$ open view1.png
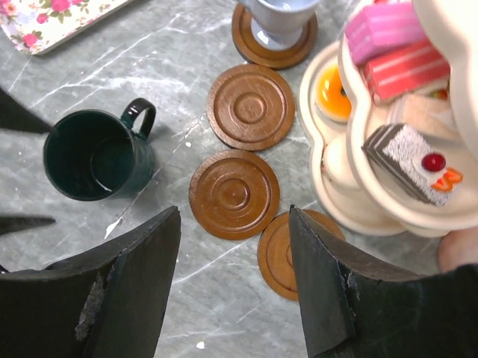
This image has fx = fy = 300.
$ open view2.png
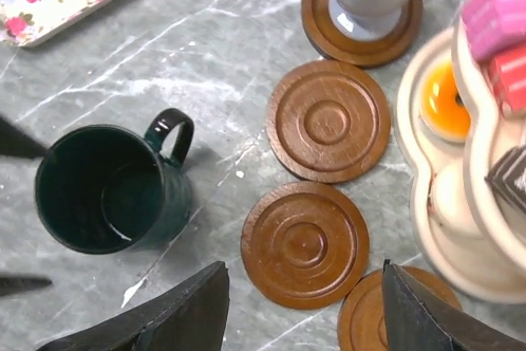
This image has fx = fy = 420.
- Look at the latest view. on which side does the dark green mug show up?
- Left.
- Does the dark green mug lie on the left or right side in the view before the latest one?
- Left.
